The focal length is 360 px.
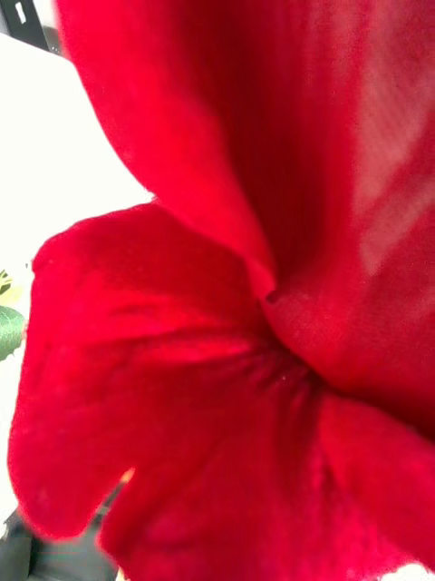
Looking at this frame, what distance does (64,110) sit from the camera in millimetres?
667

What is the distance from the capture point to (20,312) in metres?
0.468

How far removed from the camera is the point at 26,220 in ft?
1.692

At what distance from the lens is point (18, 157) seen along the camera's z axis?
20.86 inches

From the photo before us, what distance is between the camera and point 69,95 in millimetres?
695

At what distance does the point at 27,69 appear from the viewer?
23.44 inches

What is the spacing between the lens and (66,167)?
1.909ft

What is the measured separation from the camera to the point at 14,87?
1.828 ft

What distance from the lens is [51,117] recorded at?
2.047 ft
